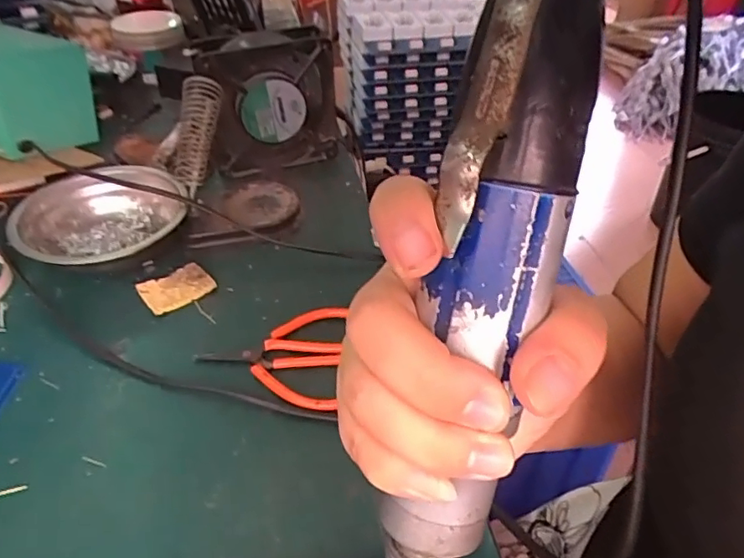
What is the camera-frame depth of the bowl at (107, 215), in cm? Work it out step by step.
Opposite edges: (8, 241), (186, 192)
Physical size across the line of sight ≈ 14.5 cm
Size in the image = √((186 − 8)² + (241 − 192)²) = 185 px
Focal length ≈ 570 px
Distance from the camera = focal length × physical size ÷ size in the image = 570 × 14.5 ÷ 185 = 44.7 cm
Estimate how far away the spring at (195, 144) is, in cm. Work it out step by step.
Opposite edges: (210, 78), (190, 197)
Physical size across the line of sight ≈ 10.8 cm
Size in the image = √((210 − 190)² + (197 − 78)²) = 121 px
Distance from the camera = focal length × physical size ÷ size in the image = 570 × 10.8 ÷ 121 = 50.9 cm
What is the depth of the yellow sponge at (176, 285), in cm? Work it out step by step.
Opposite edges: (143, 302), (211, 276)
Physical size across the line of sight ≈ 5.4 cm
Size in the image = √((211 − 143)² + (302 − 276)²) = 73 px
Distance from the camera = focal length × physical size ÷ size in the image = 570 × 5.4 ÷ 73 = 42.2 cm
